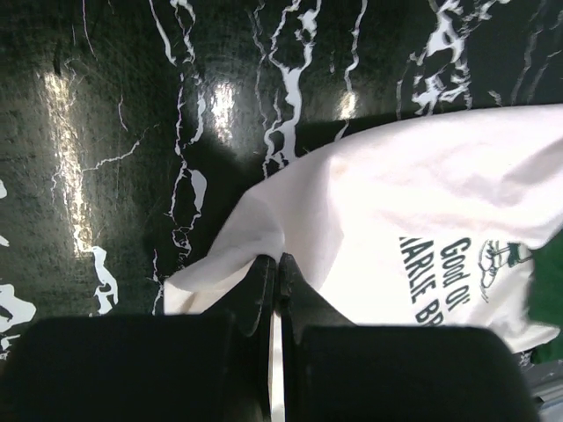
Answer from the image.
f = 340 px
Does the spot at pixel (74, 278) fall at a range of less than 13 in from the camera?
Answer:
yes
Need the closer of the spot at pixel (219, 374) and the spot at pixel (399, 143) to the camera.
Answer:
The spot at pixel (219, 374) is nearer the lens.
Please tell me the depth of the spot at pixel (78, 38) as seen from the camera.
Answer:
5.9 in, roughly.
Depth estimate for the spot at pixel (219, 135), please.
Answer:
Looks like 7.5 in.
Which of these two is further from the camera: the spot at pixel (538, 311), the spot at pixel (168, 100)?
Answer:
The spot at pixel (538, 311), it's more distant.
